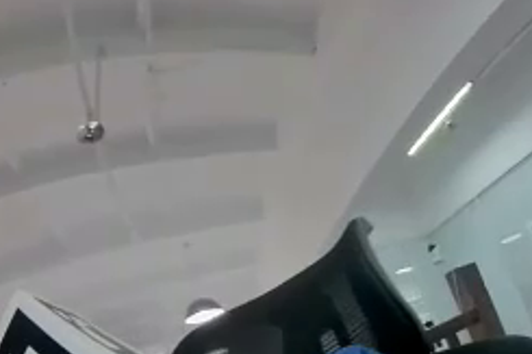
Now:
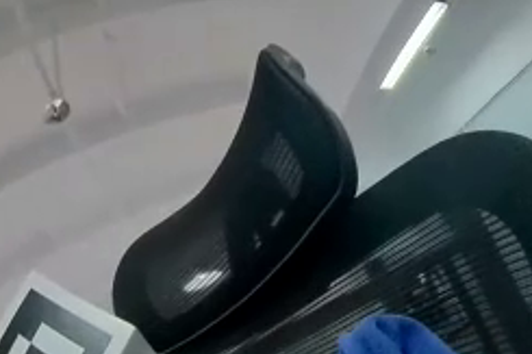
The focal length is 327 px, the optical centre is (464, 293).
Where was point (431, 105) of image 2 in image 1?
[448, 174]
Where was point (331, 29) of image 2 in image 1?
[363, 98]
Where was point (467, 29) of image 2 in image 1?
[488, 106]
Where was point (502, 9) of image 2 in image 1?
[521, 90]
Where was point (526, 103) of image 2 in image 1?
out of view
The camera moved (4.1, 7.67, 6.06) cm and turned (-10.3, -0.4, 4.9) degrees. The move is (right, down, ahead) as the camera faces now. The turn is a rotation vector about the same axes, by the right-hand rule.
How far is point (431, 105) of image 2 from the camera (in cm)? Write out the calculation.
Same point in image 1: (448, 174)
Lens distortion: too large to triangulate
Estimated depth ≈ 364.4 cm
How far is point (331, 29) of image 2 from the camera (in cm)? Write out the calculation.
Same point in image 1: (363, 98)
Lens distortion: too large to triangulate
Estimated depth ≈ 163.0 cm
